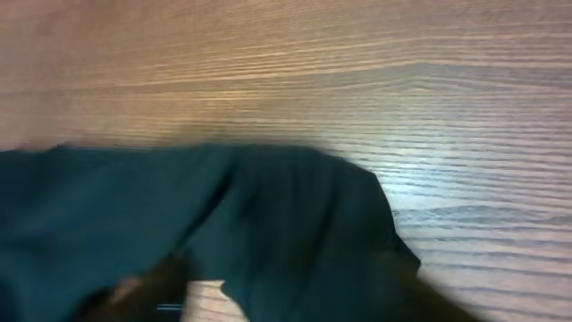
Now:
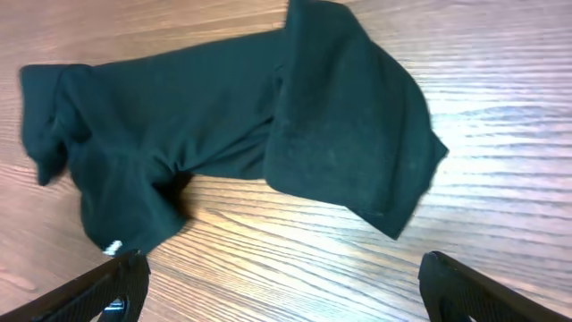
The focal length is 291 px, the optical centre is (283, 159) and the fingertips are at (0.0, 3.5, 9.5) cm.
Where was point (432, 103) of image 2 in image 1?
[398, 197]
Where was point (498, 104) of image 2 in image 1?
[471, 202]
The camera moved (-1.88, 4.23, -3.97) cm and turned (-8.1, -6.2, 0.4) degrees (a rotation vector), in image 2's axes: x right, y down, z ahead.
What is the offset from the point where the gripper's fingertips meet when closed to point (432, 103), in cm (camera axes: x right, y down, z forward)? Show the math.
Same point in image 1: (398, 197)
Lens distortion: small
Without the rotation = (398, 197) rotated by (8.1, 6.2, -0.4) degrees = (435, 156)
Shift in y = 156 - 103 = 53 px
Pixels from centre = 156 - 159 = -3 px
Depth = (focal length * move down - pixels from centre * move ahead) / shift = (291 * 4.23 - (-3) * (-3.97)) / 53 = (1230.93 - 11.91) / 53 = 1219.02 / 53 = 23.0 cm
Right of the camera = (x - centre x) * depth / focal length = (432 - 283) * 23.0 / 291 = 11.8 cm
Down from the camera = (y - centre y) * depth / focal length = (103 - 159) * 23.0 / 291 = -4.4 cm
From the fingertips = (right, down, depth) - fingertips = (11.8, -4.4, 23.0) - (0.0, 3.5, 9.5) = (11.8, -7.9, 13.5) cm
If I closed now, would that point be between the fingertips? no
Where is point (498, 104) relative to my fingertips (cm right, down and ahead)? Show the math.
Same point in image 1: (471, 202)
Lens distortion: small
Without the rotation = (471, 202) rotated by (8.1, 6.2, -0.4) degrees = (517, 161)
Shift in y = 161 - 104 = 57 px
Pixels from centre = 161 - 159 = 2 px
Depth = (focal length * move down - pixels from centre * move ahead) / shift = (291 * 4.23 - 2 * (-3.97)) / 57 = (1230.93 - (-7.94)) / 57 = 1238.87 / 57 = 21.7 cm
Right of the camera: about 16.2 cm
Down from the camera: about -4.2 cm
From the fingertips = (right, down, depth) - fingertips = (16.2, -4.2, 21.7) - (0.0, 3.5, 9.5) = (16.2, -7.7, 12.2) cm
If I closed now, would that point be between the fingertips? no
